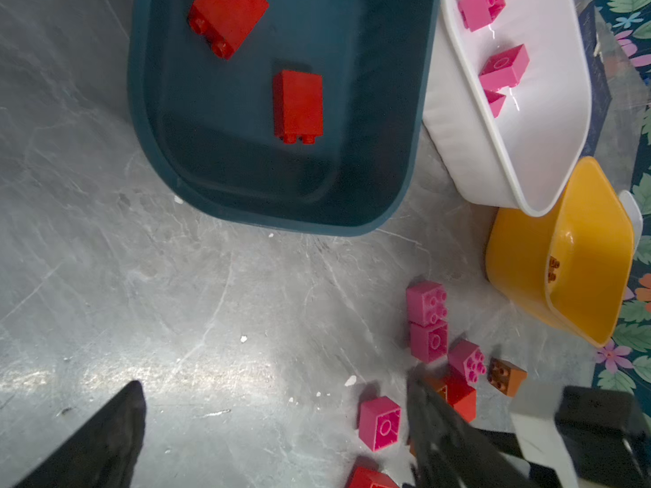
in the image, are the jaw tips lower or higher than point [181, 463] higher
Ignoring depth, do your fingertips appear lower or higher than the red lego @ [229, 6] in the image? lower
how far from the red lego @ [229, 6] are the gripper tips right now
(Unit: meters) 0.19
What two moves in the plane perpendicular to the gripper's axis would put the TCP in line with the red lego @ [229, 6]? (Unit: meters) left 0.03, up 0.12
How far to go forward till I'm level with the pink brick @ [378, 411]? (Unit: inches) 4
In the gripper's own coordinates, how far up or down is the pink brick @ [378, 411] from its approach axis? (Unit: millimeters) down 167
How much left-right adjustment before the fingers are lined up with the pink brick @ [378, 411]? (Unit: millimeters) right 83
